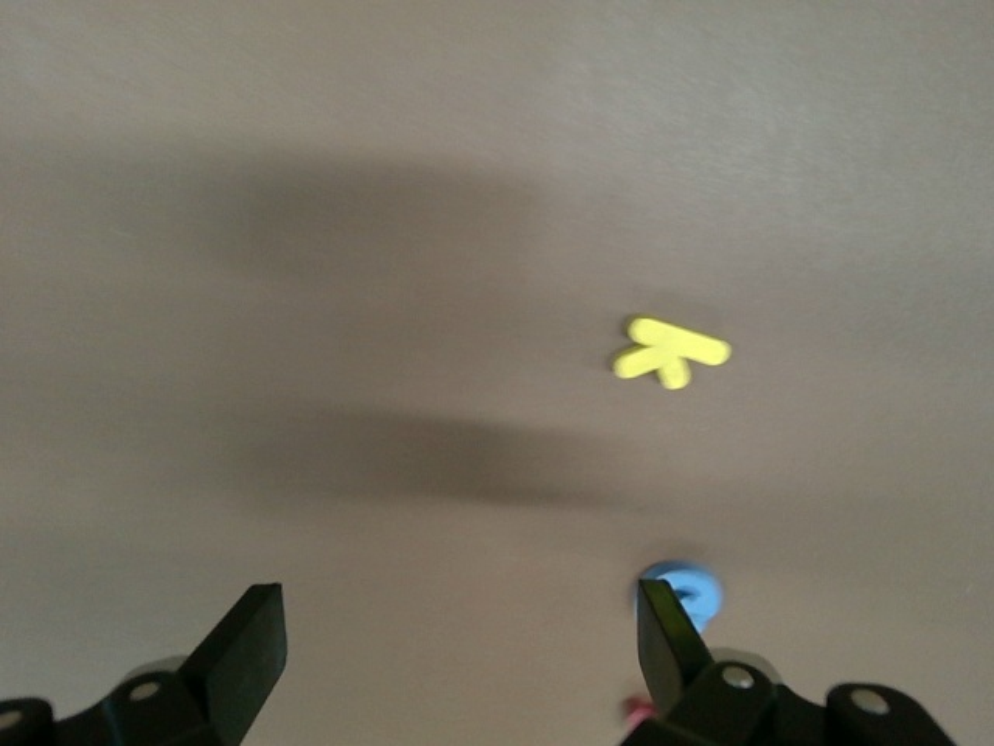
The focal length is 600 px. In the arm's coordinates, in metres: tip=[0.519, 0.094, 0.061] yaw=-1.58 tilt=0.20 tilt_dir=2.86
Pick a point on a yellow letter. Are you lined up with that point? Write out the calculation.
Yellow letter: pixel (670, 352)
Where the gripper would land: (479, 480)
Gap right in the image ≈ 0.067 m
Gap up in the image ≈ 0.053 m
Image right, in the arm's axes = (cos(yaw), sin(yaw)) = (cos(-1.58), sin(-1.58)) = (-0.009, -1.000)
Image up, in the arm's axes = (-sin(yaw), cos(yaw)) = (1.000, -0.009)
Move = gap right × image right + gap up × image up = 0.067 × (-0.009, -1.000) + 0.053 × (1.000, -0.009) = (0.052, -0.067) m
Target = tip + move = (0.519, 0.094) + (0.052, -0.067) = (0.571, 0.027) m
Length of the move = √(0.052² + (-0.067)²) = 0.085 m
Lined up (within 0.02 m)? 0.085 ≥ 0.02, so no
